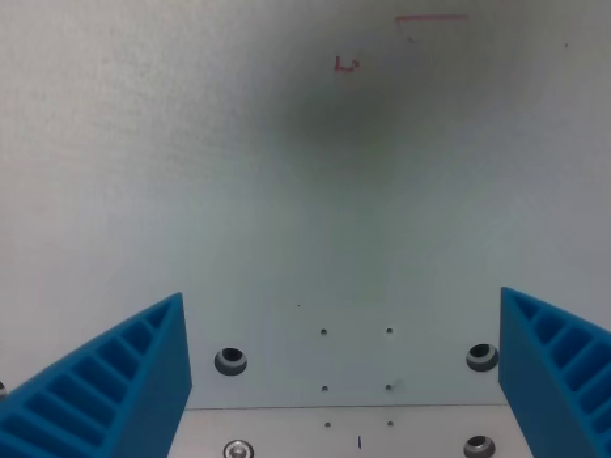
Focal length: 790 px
Q: Point to a pale white tabletop.
A: (331, 165)
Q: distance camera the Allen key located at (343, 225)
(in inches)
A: I don't see any Allen key in this image.
Q: What is the depth value of the point at (479, 296) in inches?
A: The z-distance from the camera to the point at (479, 296) is 16.8 inches.
